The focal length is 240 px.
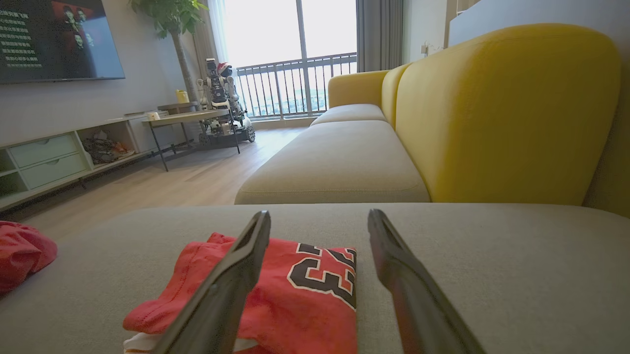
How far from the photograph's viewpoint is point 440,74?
0.58m

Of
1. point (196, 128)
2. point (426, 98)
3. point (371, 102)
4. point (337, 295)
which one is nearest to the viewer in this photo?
point (337, 295)

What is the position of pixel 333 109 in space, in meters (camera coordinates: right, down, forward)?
(0.166, -0.586, 2.143)

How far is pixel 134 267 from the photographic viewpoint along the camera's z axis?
1.158ft

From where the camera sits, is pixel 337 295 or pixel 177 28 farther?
pixel 177 28

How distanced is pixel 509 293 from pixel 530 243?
107mm

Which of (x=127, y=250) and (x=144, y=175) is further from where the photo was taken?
(x=144, y=175)

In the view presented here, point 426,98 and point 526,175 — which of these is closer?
point 526,175

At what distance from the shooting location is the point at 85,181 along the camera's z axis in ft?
7.13

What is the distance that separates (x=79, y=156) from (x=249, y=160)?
4.343ft

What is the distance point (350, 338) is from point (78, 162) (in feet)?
8.34

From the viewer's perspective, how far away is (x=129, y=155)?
2211mm

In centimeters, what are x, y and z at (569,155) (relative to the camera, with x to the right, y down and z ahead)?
(46.3, -3.9, 42.6)

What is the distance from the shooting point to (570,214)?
0.36m

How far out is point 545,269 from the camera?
263mm

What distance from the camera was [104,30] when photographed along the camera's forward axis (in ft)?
7.02

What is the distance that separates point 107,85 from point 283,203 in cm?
267.1

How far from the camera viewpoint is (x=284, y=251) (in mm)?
263

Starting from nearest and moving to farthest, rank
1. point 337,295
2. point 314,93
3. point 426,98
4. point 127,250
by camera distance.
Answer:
point 337,295, point 127,250, point 426,98, point 314,93

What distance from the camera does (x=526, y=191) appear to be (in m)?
0.47

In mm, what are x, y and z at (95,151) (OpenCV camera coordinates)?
(-1916, -222, 2062)

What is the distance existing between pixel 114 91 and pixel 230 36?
1832 mm

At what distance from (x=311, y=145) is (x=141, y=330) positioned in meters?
0.88
